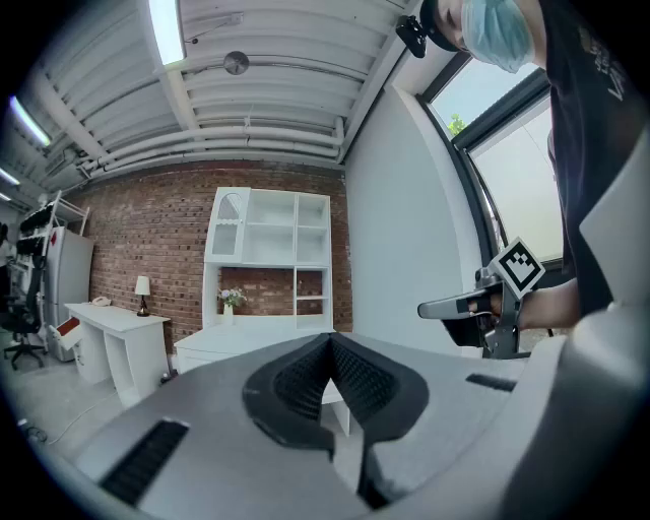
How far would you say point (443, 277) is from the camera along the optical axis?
2.094 ft

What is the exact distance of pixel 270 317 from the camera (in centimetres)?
127.6

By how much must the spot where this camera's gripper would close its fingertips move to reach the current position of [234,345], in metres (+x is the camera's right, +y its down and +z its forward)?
(-0.542, 0.448, 0.624)

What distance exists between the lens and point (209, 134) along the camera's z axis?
1058 millimetres

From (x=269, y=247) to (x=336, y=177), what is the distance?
1.226 meters

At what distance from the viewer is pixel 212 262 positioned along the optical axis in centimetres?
101.3

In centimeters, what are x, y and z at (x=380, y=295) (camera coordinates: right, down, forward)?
(41.0, 28.0, 113.2)

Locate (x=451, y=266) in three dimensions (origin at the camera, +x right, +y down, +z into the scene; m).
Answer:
(0.576, 0.036, 0.599)

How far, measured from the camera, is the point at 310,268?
128.2 cm

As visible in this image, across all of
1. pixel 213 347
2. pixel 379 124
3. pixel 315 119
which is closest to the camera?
pixel 213 347

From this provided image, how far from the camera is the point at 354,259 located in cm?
156.5

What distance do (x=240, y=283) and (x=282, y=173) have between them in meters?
1.326

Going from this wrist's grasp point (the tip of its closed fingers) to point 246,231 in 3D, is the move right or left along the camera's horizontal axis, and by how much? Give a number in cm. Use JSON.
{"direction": "left", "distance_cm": 67.0}

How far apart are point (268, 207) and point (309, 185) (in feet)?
1.882

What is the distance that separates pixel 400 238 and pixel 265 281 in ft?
3.958

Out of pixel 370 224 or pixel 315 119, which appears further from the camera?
pixel 315 119

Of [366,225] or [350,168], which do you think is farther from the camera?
[350,168]

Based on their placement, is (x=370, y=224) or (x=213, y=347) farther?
(x=370, y=224)

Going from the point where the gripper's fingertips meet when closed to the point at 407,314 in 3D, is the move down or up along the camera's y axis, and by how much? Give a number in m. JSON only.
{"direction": "down", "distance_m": 0.291}

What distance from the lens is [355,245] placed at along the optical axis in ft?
5.123

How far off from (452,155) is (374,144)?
74.3 centimetres

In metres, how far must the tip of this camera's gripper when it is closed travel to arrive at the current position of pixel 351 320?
1.577

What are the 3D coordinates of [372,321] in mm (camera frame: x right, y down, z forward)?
(380, 529, 1213)

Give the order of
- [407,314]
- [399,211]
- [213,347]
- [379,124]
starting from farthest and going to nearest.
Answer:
[379,124], [399,211], [407,314], [213,347]

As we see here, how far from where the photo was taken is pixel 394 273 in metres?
0.997

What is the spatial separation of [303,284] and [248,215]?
811 mm

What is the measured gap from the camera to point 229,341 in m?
0.780
